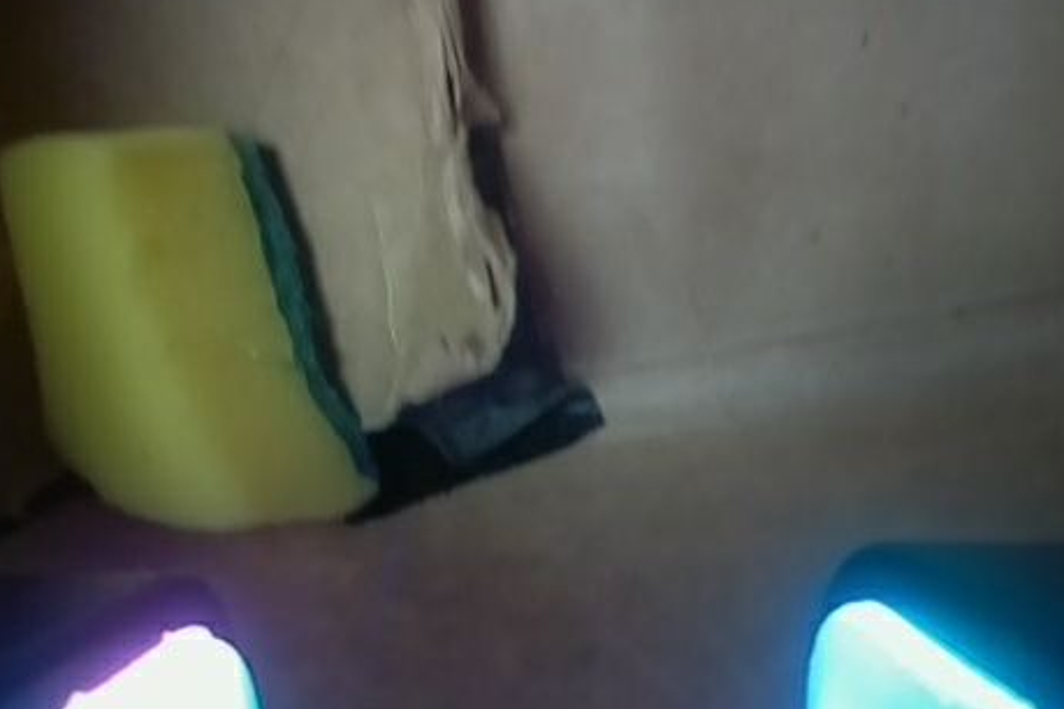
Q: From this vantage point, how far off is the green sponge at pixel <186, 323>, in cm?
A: 10.8 cm or so.
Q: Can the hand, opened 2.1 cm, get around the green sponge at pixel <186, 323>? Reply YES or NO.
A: NO
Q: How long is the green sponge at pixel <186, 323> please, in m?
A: Looks like 0.059 m.
